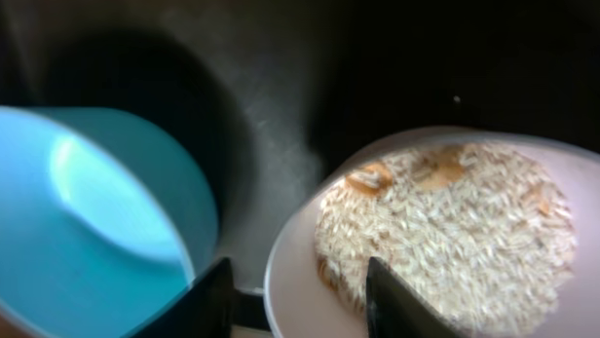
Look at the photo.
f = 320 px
Compute the depth of the spot at <175, 100> in camera coordinates.
[a] 9 in
[b] 14 in
[c] 5 in
[d] 3 in
[c] 5 in

What's the z-distance of the spot at <239, 132> from the camera?
[a] 5 in
[b] 11 in
[a] 5 in

The spot at <283, 130> is how far from the camera?
[a] 5 in
[b] 3 in
[a] 5 in

